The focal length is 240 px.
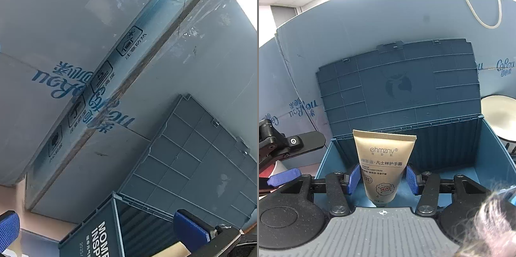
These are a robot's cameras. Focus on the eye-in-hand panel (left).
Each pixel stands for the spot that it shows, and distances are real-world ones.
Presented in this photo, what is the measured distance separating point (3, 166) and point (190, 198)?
18.9 centimetres

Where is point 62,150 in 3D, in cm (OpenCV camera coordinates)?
(-5.7, 1.9, 19.8)

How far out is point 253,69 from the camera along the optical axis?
19.2 cm

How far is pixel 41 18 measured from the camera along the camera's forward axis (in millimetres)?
144

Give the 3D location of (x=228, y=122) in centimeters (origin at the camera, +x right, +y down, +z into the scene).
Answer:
(9.8, -0.8, 21.9)

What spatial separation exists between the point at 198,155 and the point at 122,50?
113 mm

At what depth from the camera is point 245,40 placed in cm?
17.2

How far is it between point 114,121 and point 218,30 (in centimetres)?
10.9

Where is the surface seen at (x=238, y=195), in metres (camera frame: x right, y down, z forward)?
(0.133, 0.074, 0.252)

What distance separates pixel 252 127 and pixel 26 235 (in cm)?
26.2

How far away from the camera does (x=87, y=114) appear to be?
18.7 centimetres

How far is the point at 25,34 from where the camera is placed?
0.15m

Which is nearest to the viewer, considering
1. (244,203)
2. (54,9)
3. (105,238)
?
(54,9)

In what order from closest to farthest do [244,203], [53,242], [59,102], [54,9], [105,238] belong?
[54,9]
[105,238]
[59,102]
[53,242]
[244,203]

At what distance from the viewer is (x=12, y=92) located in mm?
169

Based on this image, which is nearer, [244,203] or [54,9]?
[54,9]

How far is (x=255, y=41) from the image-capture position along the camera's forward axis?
0.574 feet

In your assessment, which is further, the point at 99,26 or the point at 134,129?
the point at 134,129

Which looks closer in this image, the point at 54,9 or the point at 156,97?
the point at 54,9

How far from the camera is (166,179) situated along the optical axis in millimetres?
202

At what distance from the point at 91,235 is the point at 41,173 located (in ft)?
0.26

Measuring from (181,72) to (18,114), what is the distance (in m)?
0.14

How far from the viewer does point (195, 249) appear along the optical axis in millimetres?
107
